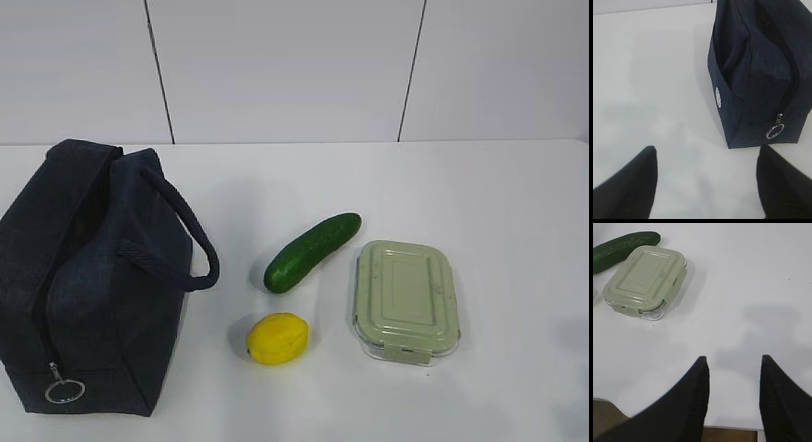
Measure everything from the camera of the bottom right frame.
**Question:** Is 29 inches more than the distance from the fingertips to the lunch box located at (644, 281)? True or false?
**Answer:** true

